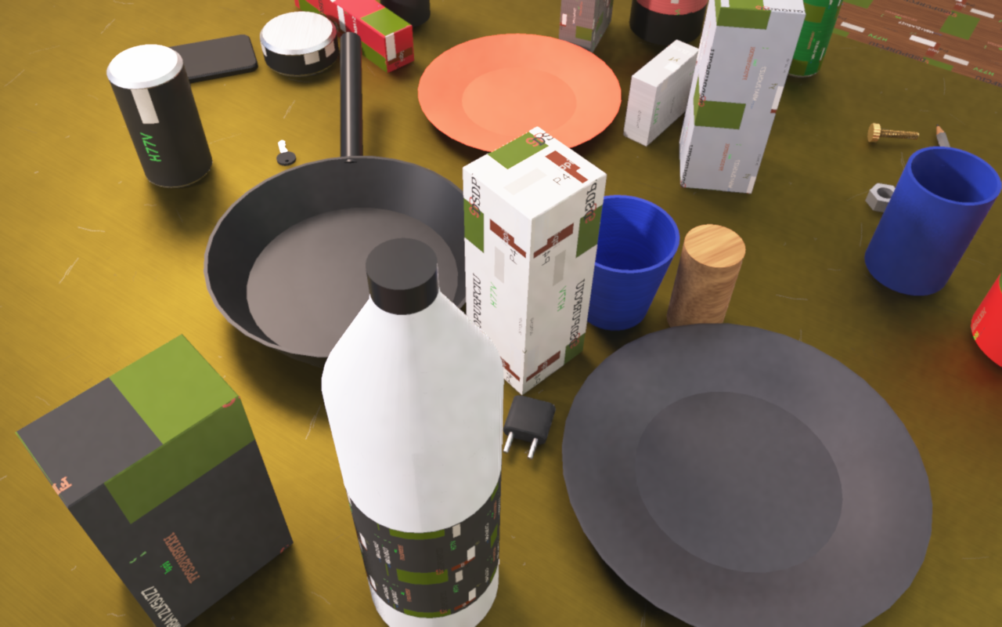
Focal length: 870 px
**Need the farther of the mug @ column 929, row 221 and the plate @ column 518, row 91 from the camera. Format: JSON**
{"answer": "plate"}

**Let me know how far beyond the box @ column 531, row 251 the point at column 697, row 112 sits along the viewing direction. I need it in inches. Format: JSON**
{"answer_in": 8.7}

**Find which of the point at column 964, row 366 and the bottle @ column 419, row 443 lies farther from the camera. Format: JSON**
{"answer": "point at column 964, row 366"}

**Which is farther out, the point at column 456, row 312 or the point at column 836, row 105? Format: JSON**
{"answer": "point at column 836, row 105"}

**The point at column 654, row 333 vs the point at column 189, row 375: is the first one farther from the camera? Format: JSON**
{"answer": true}

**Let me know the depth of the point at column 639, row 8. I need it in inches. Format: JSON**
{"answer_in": 40.2}

